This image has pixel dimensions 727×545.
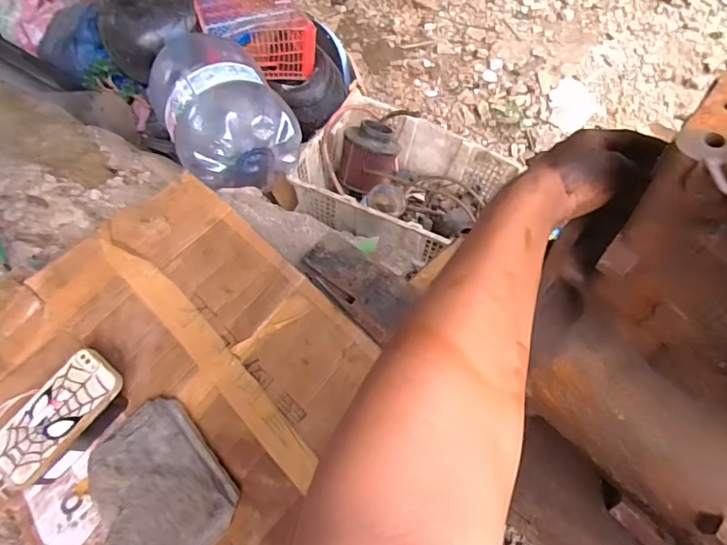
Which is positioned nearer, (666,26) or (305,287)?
(305,287)

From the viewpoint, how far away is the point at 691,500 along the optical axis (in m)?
0.444

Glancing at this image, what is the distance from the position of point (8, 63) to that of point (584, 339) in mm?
1375

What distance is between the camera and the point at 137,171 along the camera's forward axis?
102.5 cm

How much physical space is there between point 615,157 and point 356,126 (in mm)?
881

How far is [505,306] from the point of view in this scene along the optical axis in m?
0.279

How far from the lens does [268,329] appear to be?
686 mm

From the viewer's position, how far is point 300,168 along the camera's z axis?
1115 mm

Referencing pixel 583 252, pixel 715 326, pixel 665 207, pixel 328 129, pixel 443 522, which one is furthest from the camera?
pixel 328 129

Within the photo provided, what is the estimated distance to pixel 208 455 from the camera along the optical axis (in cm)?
63.8

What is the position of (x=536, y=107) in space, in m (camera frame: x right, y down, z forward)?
(0.602, -0.575, 1.634)

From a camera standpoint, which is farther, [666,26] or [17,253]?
[666,26]

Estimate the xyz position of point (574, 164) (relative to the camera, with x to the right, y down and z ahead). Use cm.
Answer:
(15.8, -8.1, 35.4)

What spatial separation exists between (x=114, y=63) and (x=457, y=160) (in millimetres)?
895

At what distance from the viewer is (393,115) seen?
1.192 metres

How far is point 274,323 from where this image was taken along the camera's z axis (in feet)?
2.246

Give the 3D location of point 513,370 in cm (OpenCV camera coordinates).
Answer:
(8.1, 5.2, 26.6)

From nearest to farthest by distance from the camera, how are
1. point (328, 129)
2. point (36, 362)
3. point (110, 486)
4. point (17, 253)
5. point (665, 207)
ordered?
point (665, 207) → point (110, 486) → point (36, 362) → point (17, 253) → point (328, 129)

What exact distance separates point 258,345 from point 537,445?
1.239ft

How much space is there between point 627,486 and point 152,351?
60.3 centimetres

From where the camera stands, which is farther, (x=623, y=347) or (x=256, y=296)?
(x=256, y=296)

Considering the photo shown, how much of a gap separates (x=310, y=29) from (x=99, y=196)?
2.060 feet

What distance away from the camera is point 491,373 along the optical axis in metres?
0.252
